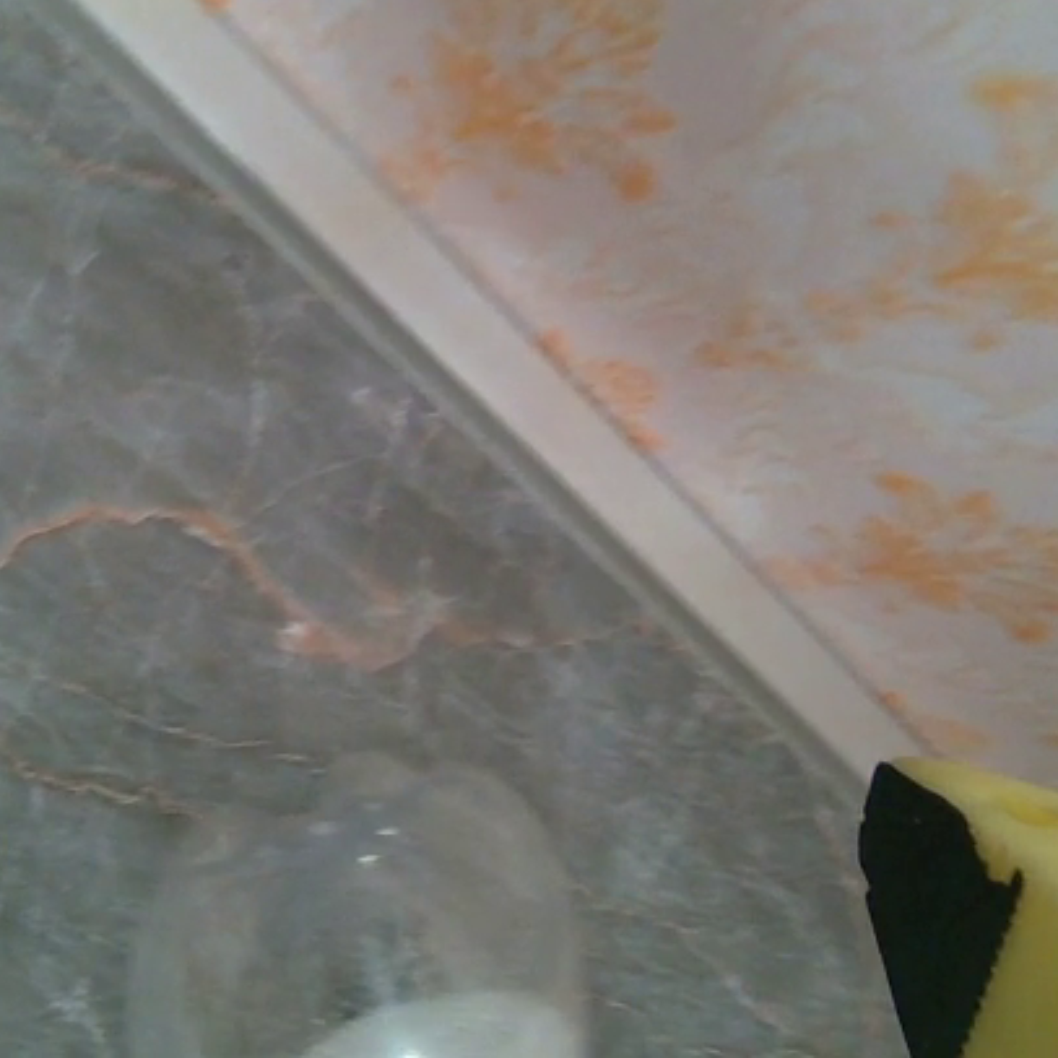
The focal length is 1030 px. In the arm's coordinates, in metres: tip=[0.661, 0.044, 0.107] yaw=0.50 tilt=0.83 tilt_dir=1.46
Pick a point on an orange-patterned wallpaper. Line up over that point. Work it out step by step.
Orange-patterned wallpaper: at (827, 120)
Spot straight below the gripper: (129, 740)
Gap right in the image: about 0.086 m
Gap up in the image: about 0.097 m
Image right, in the arm's axes = (cos(yaw), sin(yaw)) = (cos(0.50), sin(0.50)) = (0.878, 0.479)
Image up, in the arm's axes = (-sin(yaw), cos(yaw)) = (-0.479, 0.878)
Move = gap right * image right + gap up * image up = 0.086 * (0.878, 0.479) + 0.097 * (-0.479, 0.878) = (0.029, 0.126) m
Target = tip + move = (0.661, 0.044) + (0.029, 0.126) = (0.690, 0.170) m
Length of the move = sqrt(0.029^2 + 0.126^2) = 0.129 m
Lined up before the move (within 0.02 m)? 0.129 >= 0.02, so no
